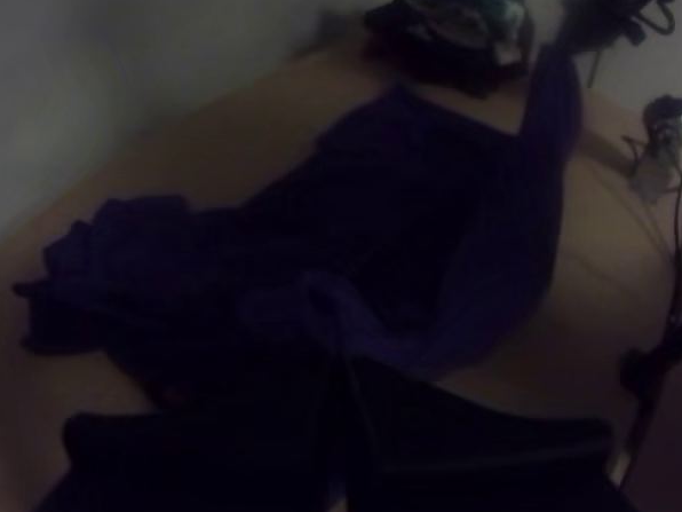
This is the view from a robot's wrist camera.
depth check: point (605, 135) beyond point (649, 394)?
yes
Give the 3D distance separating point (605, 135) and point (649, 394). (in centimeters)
~47.3cm
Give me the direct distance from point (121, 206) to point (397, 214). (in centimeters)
~32.7cm
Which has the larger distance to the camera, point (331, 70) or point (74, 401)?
point (331, 70)
